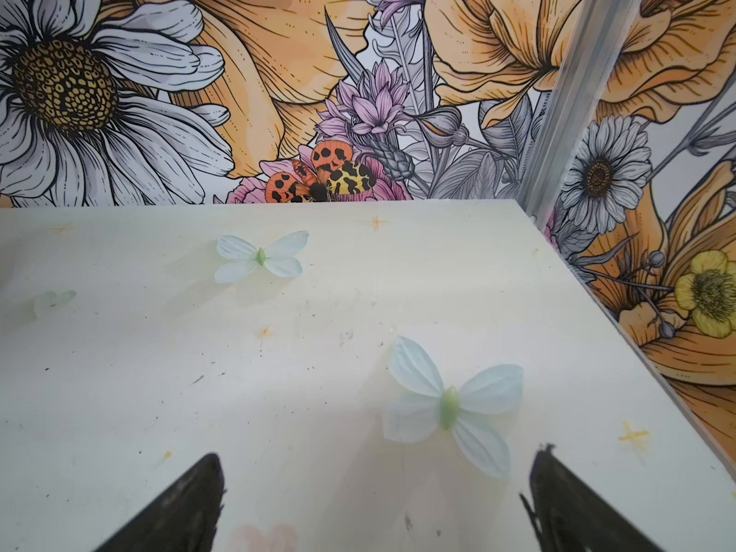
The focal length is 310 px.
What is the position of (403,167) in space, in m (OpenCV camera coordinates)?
(0.050, -0.140, 0.434)

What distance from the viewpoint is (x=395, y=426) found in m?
0.21

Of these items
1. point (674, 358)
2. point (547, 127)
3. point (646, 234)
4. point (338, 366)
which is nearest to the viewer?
point (338, 366)

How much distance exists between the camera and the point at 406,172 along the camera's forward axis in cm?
43.8

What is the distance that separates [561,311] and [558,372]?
69 millimetres

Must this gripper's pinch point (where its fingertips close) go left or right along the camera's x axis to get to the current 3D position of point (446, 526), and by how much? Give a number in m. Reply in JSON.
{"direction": "right", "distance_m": 0.041}

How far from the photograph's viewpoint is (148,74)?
1.139ft

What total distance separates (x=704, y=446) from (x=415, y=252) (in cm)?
26.4

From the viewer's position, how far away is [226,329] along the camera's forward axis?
269mm

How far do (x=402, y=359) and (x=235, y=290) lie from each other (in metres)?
0.17

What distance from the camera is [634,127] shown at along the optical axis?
1.031 feet

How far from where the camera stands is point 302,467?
0.19 metres

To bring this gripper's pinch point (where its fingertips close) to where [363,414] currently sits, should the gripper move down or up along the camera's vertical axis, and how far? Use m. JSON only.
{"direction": "down", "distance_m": 0.036}

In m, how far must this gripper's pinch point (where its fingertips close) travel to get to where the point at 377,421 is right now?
0.12

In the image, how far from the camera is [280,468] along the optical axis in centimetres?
18.8

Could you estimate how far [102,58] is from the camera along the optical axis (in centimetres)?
33.6

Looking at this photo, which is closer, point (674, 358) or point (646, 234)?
point (674, 358)

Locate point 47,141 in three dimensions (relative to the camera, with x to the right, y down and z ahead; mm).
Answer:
(-379, -148, 380)

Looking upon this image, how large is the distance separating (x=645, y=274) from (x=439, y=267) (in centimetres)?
20.5

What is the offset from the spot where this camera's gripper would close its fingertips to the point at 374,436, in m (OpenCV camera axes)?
(0.001, 0.046, 0.109)

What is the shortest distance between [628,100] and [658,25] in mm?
57

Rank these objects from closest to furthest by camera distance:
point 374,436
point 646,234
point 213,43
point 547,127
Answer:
point 374,436, point 646,234, point 213,43, point 547,127

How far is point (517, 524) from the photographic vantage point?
0.17 m

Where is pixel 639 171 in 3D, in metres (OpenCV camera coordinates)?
(0.274, -0.098, 0.310)

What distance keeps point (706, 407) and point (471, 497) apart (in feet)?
0.79

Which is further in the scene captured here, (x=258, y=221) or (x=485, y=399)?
(x=258, y=221)

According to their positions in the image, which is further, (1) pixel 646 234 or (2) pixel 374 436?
(1) pixel 646 234
